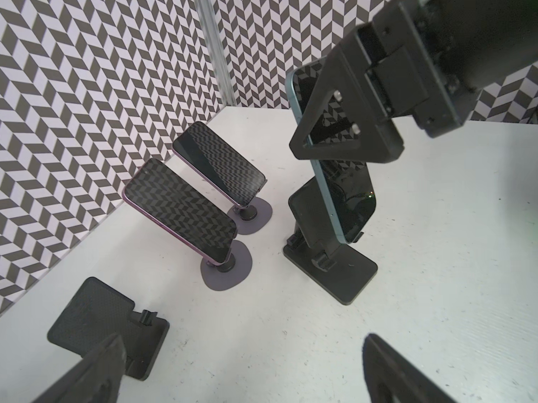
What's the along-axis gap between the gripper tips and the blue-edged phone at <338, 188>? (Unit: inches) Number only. 4.9
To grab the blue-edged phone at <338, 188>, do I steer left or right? right
